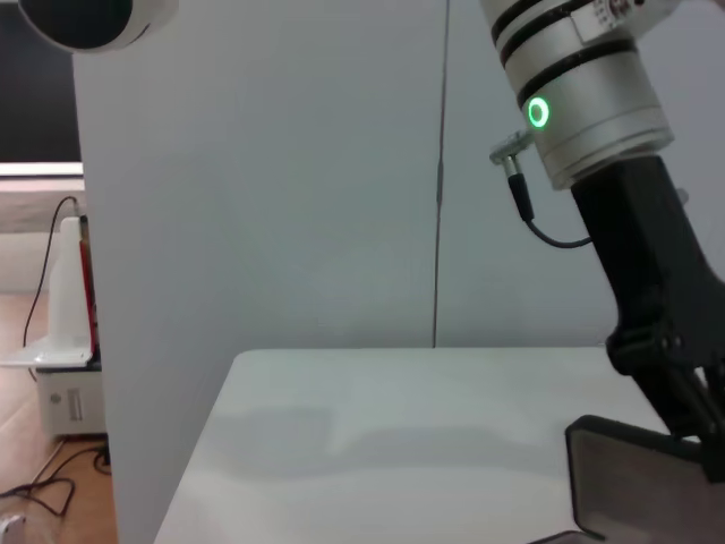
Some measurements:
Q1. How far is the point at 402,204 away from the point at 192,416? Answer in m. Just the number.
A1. 0.339

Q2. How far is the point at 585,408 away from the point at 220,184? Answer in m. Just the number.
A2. 0.418

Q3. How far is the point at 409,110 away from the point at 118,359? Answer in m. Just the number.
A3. 0.417

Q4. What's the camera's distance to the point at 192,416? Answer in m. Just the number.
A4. 0.782

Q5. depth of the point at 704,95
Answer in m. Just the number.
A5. 0.711

